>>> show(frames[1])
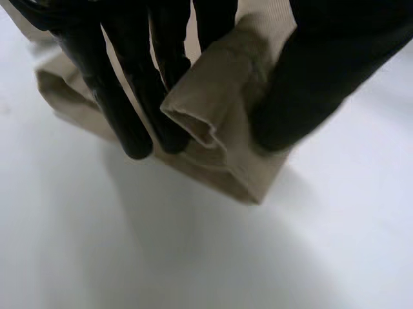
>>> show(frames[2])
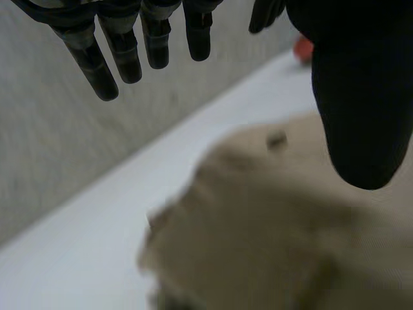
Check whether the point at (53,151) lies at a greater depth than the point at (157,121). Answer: no
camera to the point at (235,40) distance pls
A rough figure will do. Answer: As far as I can tell, the point at (235,40) is 776 millimeters from the camera.
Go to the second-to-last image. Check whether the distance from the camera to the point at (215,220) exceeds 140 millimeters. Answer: yes
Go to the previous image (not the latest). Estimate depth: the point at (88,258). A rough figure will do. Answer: The point at (88,258) is at a depth of 173 millimeters.
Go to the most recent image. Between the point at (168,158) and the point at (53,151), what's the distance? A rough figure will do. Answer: The direct distance between the point at (168,158) and the point at (53,151) works out to 275 millimeters.
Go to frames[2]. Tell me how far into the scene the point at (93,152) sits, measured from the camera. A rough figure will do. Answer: The depth of the point at (93,152) is 613 millimeters.
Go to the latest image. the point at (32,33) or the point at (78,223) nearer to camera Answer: Of the point at (32,33) and the point at (78,223), the shallower in depth is the point at (78,223).
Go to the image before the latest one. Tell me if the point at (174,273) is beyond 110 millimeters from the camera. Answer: yes
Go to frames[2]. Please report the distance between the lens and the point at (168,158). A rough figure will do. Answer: The point at (168,158) appears at a camera distance of 512 millimeters.
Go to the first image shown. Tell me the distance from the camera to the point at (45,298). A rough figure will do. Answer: Seen from the camera, the point at (45,298) lies at a depth of 162 millimeters.
